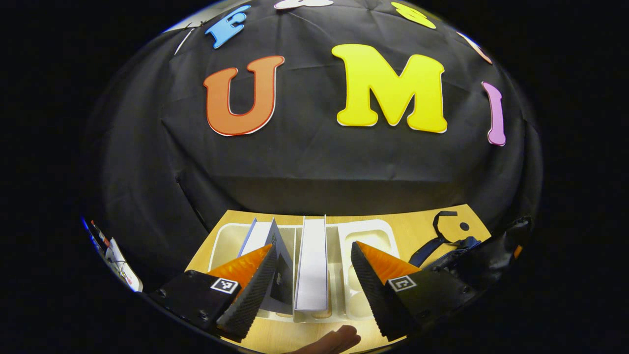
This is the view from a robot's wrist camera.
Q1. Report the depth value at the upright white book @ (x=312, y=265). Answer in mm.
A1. 143 mm

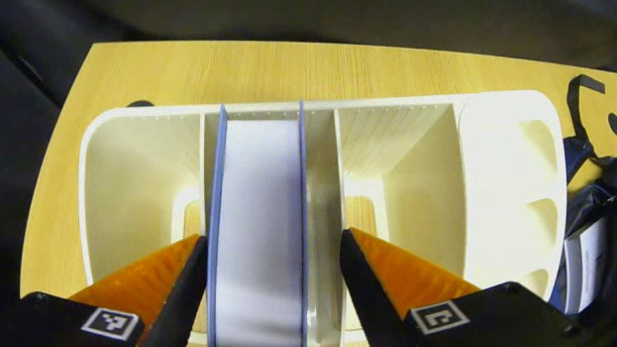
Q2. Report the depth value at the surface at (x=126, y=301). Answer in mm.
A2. 86 mm

